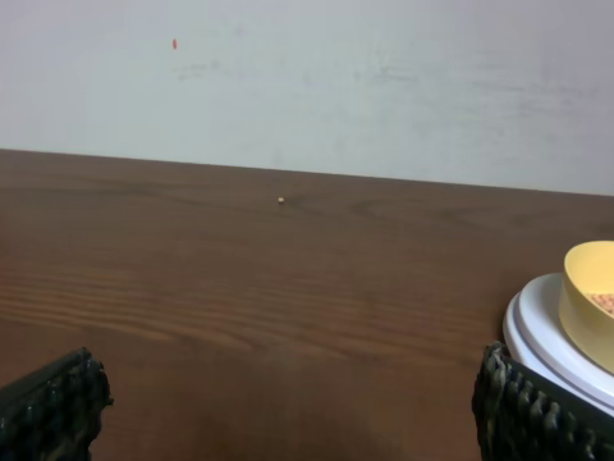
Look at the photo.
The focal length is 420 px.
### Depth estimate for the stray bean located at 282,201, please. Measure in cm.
53

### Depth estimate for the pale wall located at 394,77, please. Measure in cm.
54

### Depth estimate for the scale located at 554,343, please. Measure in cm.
29

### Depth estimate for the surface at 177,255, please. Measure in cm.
41

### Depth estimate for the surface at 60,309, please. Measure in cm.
34

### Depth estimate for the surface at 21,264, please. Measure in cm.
38

